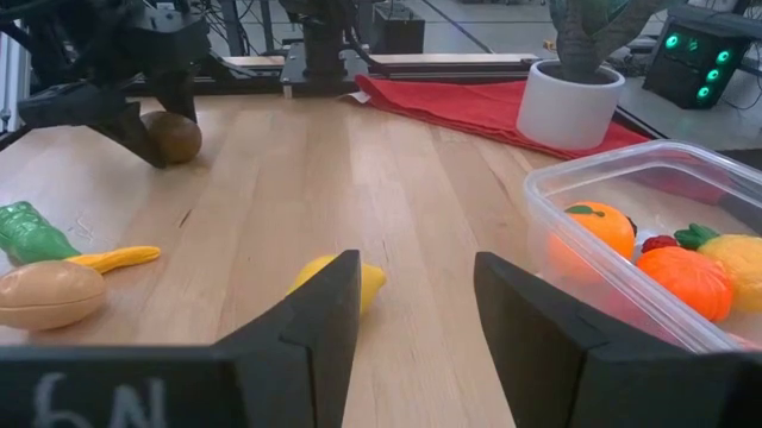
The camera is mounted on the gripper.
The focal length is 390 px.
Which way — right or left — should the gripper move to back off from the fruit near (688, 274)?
left
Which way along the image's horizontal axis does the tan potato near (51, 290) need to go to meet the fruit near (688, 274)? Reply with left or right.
right
